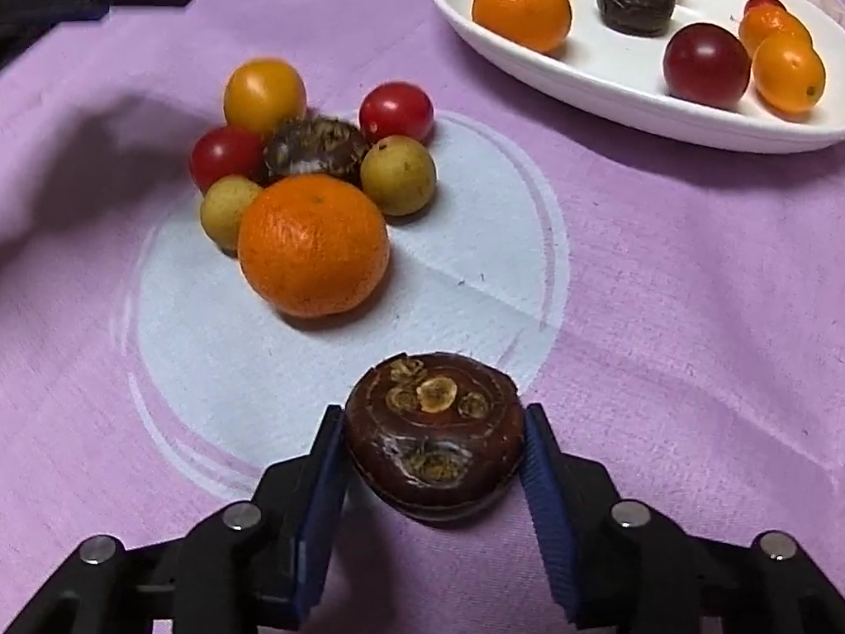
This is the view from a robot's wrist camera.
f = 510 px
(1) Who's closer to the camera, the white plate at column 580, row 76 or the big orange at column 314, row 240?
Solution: the big orange
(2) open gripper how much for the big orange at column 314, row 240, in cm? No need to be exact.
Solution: roughly 4 cm
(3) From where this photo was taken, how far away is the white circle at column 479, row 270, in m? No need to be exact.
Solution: roughly 0.16 m
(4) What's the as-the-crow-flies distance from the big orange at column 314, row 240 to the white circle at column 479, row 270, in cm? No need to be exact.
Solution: roughly 5 cm
